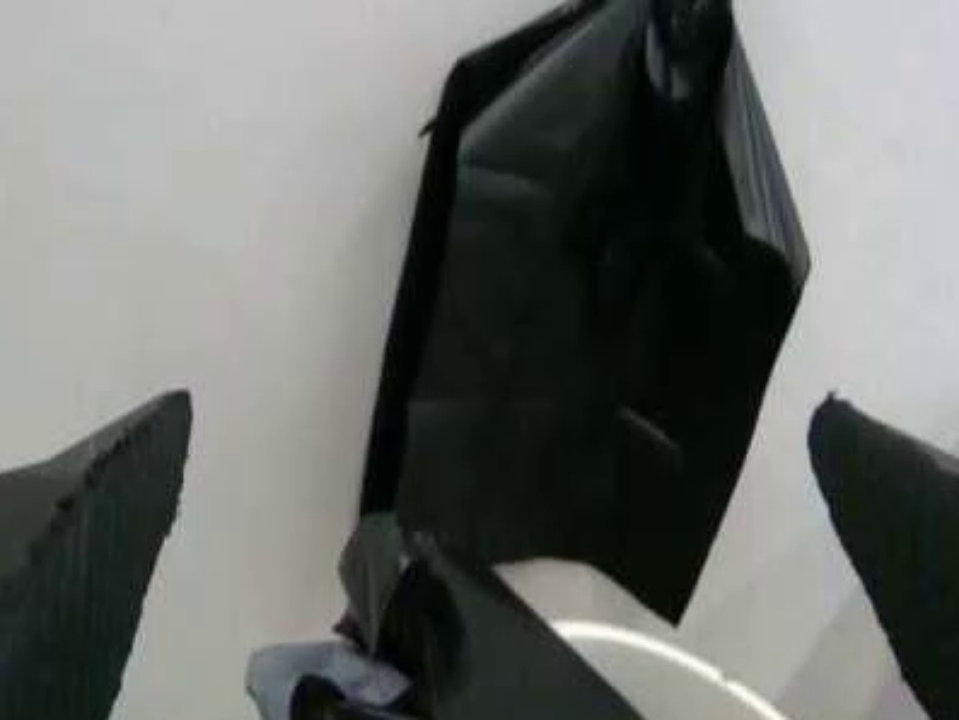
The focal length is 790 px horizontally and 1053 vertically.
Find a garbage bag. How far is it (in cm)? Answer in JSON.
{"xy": [607, 257], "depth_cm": 56.4}
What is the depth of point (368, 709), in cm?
37.7
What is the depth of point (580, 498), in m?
0.645
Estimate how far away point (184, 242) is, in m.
0.506
